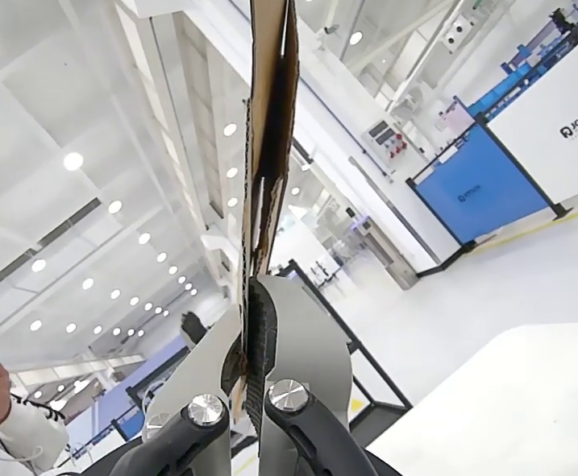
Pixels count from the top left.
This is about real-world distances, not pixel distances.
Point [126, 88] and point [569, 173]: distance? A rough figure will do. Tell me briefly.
Best guess: 14 feet.

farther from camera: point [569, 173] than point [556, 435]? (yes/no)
yes

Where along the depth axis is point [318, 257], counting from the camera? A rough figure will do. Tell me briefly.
18 feet.

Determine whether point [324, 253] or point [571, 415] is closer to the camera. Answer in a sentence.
The nearer one is point [571, 415].

